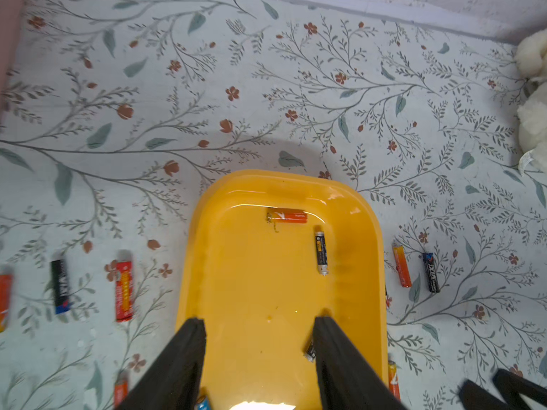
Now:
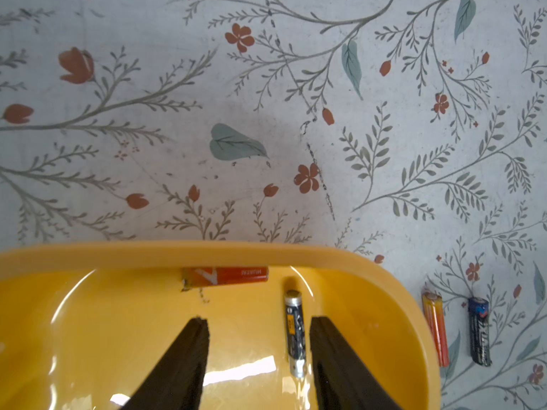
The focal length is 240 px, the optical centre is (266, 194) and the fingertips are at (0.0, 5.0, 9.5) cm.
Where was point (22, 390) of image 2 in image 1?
[202, 255]
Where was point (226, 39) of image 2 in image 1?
[285, 116]
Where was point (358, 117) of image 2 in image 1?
[348, 150]
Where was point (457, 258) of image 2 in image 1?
[411, 228]
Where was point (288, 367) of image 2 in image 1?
[318, 270]
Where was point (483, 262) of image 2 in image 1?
[429, 232]
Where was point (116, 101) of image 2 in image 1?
[240, 140]
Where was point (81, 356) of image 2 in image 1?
[225, 244]
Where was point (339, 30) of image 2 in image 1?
[336, 111]
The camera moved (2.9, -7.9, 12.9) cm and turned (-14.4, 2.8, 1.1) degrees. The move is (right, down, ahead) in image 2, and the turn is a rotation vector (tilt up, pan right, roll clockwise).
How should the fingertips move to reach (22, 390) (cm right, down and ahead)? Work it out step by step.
Same point in image 1: (202, 255)
Lens distortion: small
Without the rotation = (202, 255) rotated by (14.4, -2.8, -1.1) degrees = (192, 195)
Parallax in y = 195 − 390 = -195 px
Pixels from centre = 195 − 194 = 1 px
Depth = (focal length × move down − pixels from centre × move ahead) / parallax = (240 × (-7.9) − 1 × 12.9) / (-195) = (-1896 − 12.9) / (-195) = -1908.9 / (-195) = 9.8 cm
Right of the camera ≈ -10.0 cm
Down from the camera ≈ 7.6 cm
From the fingertips = (right, down, depth) − fingertips = (-10.0, 7.6, 9.8) − (0.0, 5.0, 9.5) = (-10.0, 2.6, 0.3) cm
Would the fingertips close on that exact spot? no
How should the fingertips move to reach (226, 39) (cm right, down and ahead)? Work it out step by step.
Same point in image 1: (285, 116)
Lens distortion: small
Without the rotation = (285, 116) rotated by (14.4, -2.8, -1.1) degrees = (273, 42)
Parallax in x = 273 − 226 = 47 px
Pixels from centre = 273 − 266 = 7 px
Depth = (focal length × move right − pixels from centre × move ahead) / parallax = (240 × 2.9 − 7 × 12.9) / 47 = (696 − 90.3) / 47 = 605.7 / 47 = 12.9 cm
Right of the camera ≈ -2.1 cm
Down from the camera ≈ -7.8 cm
From the fingertips = (right, down, depth) − fingertips = (-2.1, -7.8, 12.9) − (0.0, 5.0, 9.5) = (-2.1, -12.8, 3.4) cm
Would the fingertips close on that exact spot? no
